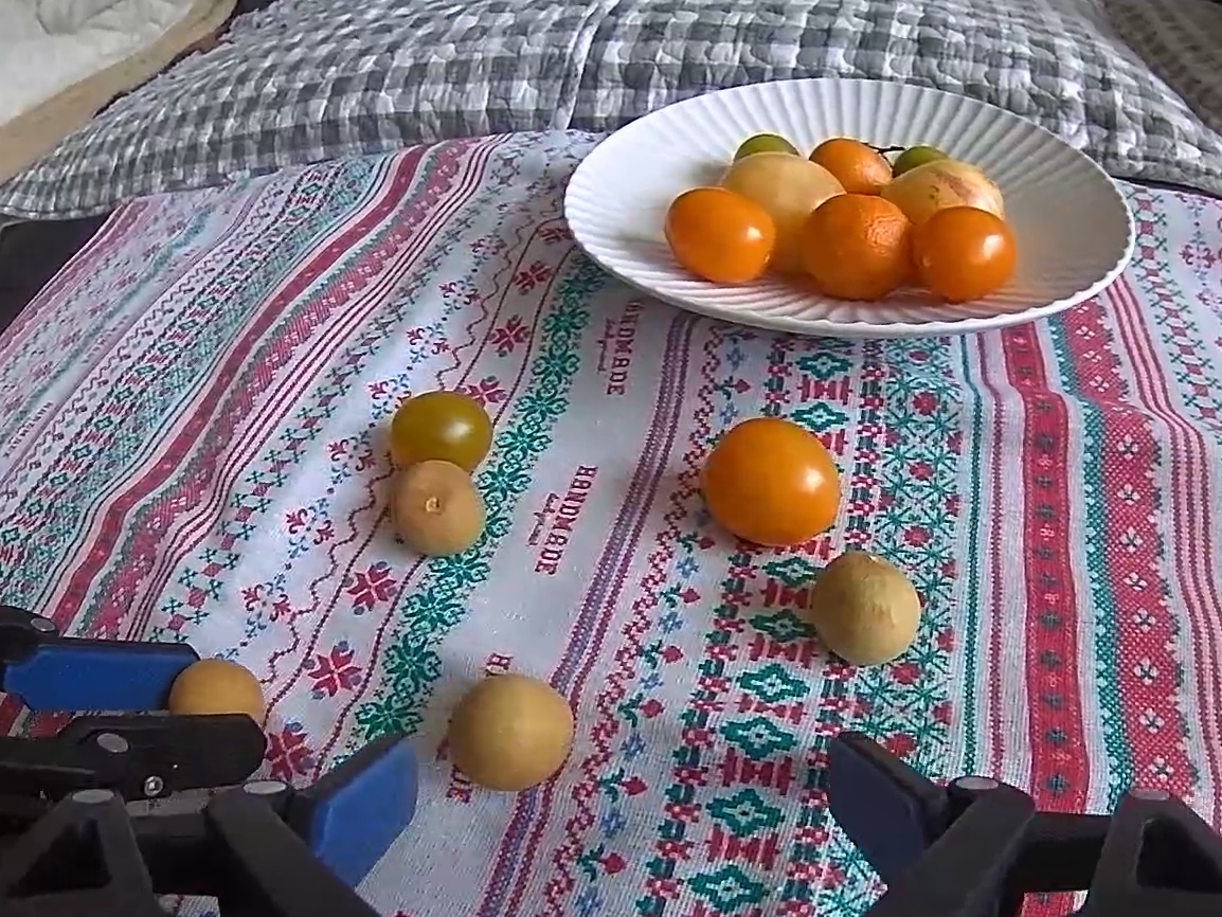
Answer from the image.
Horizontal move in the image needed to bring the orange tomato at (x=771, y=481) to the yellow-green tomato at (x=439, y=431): left.
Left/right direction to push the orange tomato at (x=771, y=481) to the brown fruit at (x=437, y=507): left.
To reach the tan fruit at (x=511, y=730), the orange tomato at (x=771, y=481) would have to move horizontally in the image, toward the left.
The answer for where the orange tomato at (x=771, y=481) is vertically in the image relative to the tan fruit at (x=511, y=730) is up.
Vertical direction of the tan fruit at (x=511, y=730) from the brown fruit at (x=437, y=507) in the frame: down
